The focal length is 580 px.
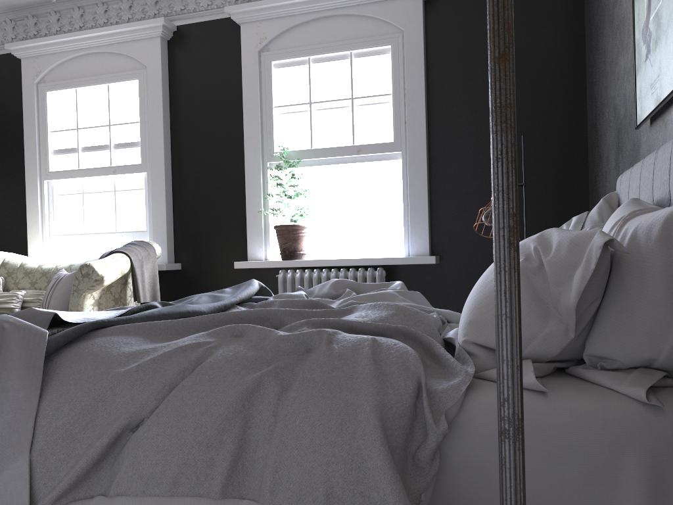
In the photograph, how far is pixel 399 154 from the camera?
5532 millimetres

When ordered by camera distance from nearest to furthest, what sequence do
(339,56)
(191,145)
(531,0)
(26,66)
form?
(531,0) → (339,56) → (191,145) → (26,66)

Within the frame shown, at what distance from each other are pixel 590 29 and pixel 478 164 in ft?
4.62

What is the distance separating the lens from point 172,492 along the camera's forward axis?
1.48 m

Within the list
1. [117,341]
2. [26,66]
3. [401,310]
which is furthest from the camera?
[26,66]

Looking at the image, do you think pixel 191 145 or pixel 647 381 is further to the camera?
pixel 191 145

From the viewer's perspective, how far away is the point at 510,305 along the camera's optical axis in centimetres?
76

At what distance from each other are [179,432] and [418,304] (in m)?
1.36

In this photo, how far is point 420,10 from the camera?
211 inches

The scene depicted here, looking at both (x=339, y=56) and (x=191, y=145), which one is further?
(x=191, y=145)

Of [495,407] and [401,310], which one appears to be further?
[401,310]

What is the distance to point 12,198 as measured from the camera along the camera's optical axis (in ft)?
22.8

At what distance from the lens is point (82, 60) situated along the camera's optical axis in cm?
651

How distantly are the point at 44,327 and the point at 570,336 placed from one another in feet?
5.54

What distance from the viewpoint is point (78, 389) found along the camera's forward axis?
170cm

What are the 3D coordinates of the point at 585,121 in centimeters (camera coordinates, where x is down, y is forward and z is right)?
(-125, 511, 219)

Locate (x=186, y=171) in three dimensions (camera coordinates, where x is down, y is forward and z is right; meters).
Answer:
(-0.99, 6.26, -1.61)

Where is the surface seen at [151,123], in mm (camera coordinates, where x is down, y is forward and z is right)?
(-1502, 6215, -1973)

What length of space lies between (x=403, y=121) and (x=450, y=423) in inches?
173

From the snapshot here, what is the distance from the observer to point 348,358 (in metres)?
1.59

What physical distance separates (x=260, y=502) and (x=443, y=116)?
15.3 feet

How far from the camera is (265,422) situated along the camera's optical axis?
4.99ft

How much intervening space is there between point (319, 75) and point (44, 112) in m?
3.31
